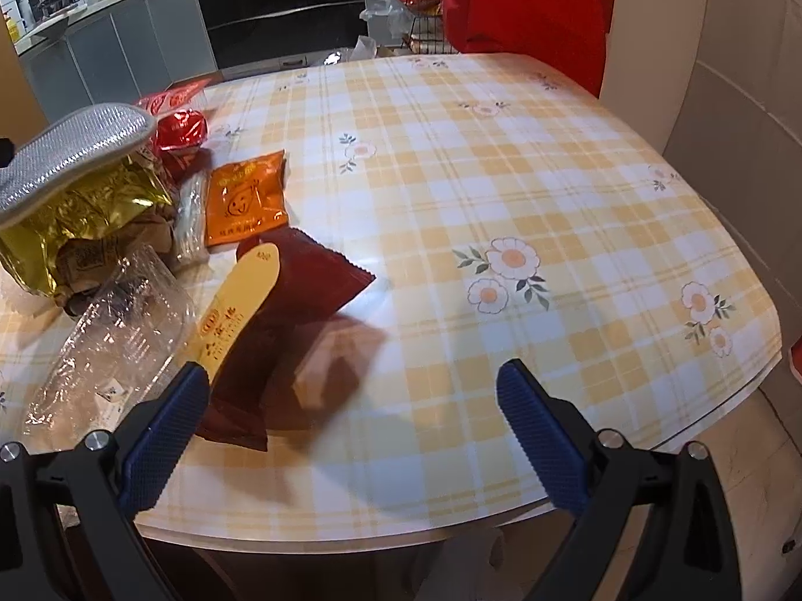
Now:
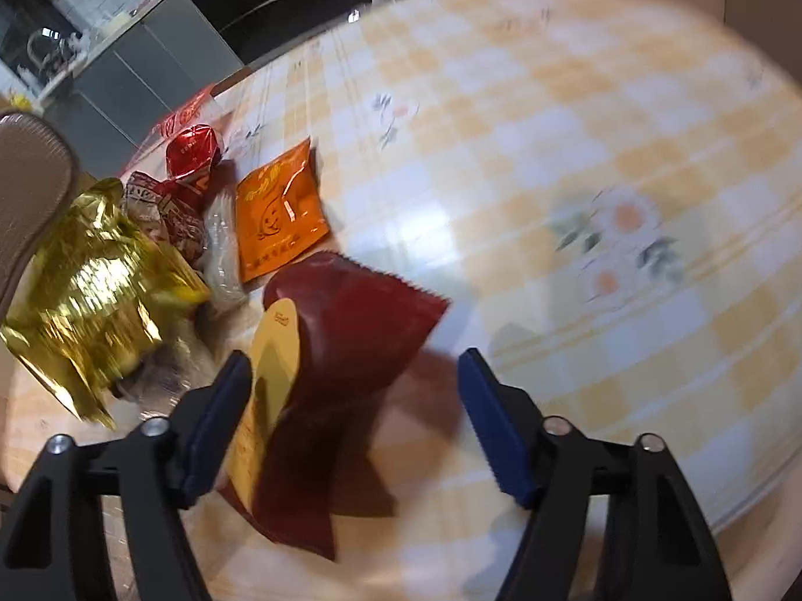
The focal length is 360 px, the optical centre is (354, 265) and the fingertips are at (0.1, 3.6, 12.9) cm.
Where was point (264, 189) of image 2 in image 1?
[237, 180]
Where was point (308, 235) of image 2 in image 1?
[270, 221]
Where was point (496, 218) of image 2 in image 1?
[416, 239]
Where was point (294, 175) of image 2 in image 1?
[267, 174]
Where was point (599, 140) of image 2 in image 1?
[509, 204]
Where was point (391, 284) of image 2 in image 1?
[337, 258]
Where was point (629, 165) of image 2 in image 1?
[526, 225]
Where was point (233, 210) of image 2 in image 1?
[206, 189]
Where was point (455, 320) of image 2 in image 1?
[373, 299]
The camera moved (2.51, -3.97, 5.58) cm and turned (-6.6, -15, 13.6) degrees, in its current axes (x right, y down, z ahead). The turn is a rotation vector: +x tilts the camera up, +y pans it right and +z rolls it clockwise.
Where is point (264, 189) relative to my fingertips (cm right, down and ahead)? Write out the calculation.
Same point in image 1: (237, 180)
Lens distortion: too large to triangulate
Estimated depth ≈ 27.2 cm
Right of the camera ≈ -7.1 cm
Down from the camera ≈ -5.9 cm
Offset = (right, down, depth) - fingertips = (-7.1, -5.9, 27.2) - (0.1, 3.6, 12.9) = (-7.2, -9.5, 14.3) cm
Is that point where the fingertips would close? no
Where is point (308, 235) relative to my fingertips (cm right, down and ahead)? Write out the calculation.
Same point in image 1: (270, 221)
Lens distortion: small
Corrected for the turn = (270, 221) rotated by (6.6, 15, -13.6) degrees = (352, 190)
Parallax in y = 190 - 235 = -45 px
Pixels from centre = 190 - 265 = -75 px
Depth = (focal length · move down - pixels from centre · move ahead) / parallax = (360 · (-3.97) - (-75) · 5.58) / (-45) = (-1429.2 - (-418.5)) / (-45) = -1010.7 / (-45) = 22.5 cm
Right of the camera = (x - centre x) · depth / focal length = (308 - 354) · 22.5 / 360 = -2.9 cm
Down from the camera = (y - centre y) · depth / focal length = (235 - 265) · 22.5 / 360 = -1.9 cm
Offset = (right, down, depth) - fingertips = (-2.9, -1.9, 22.5) - (0.1, 3.6, 12.9) = (-3.0, -5.5, 9.6) cm
Is that point where the fingertips would close? no
